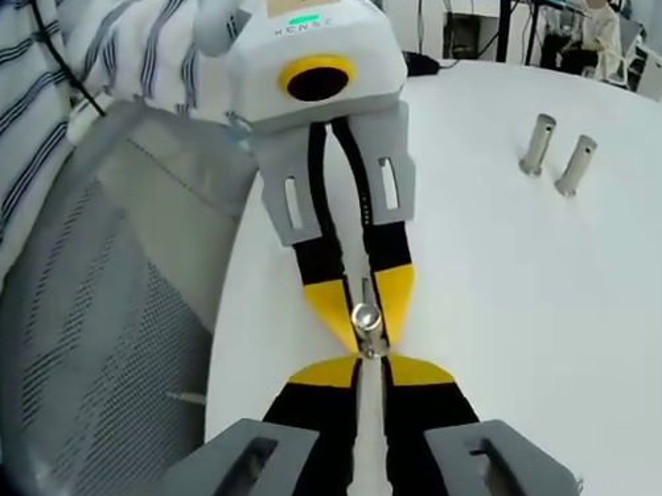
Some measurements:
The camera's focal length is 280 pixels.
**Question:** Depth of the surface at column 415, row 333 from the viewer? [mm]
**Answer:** Depth: 174 mm.

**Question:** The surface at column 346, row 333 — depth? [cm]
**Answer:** Looks like 14.5 cm.

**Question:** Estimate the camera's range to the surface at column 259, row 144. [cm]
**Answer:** 13.5 cm, roughly.

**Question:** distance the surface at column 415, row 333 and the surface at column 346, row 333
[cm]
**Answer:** roughly 5.7 cm

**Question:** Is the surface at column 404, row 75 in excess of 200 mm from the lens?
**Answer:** no

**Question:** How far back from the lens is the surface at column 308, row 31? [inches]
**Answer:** Its depth is about 2.6 in.

